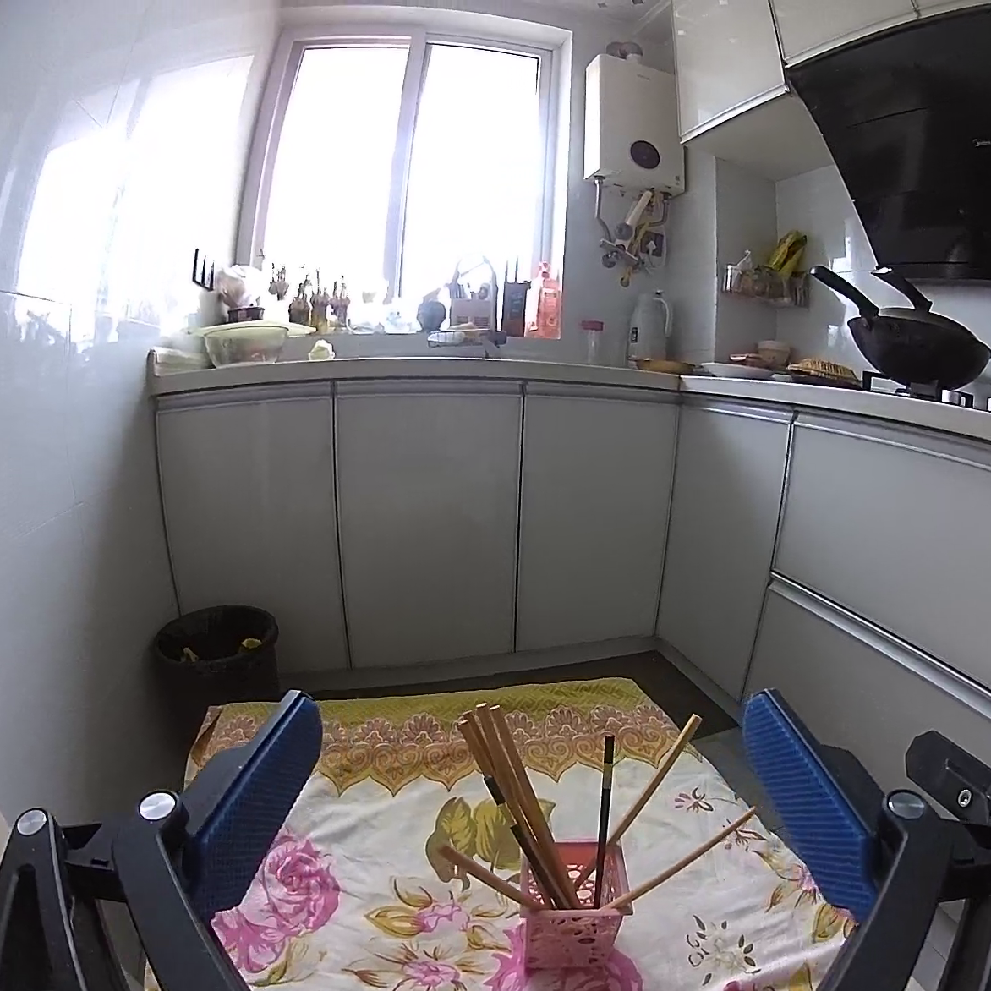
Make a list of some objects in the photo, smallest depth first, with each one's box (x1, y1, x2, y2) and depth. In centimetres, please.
pink plastic basket: [521, 840, 632, 970], 31.0 cm
wooden chopstick: [476, 705, 578, 908], 34.5 cm
black trash can: [153, 605, 282, 743], 91.5 cm
white kettle: [627, 292, 671, 366], 158.7 cm
orange plastic bottle: [527, 263, 562, 339], 162.5 cm

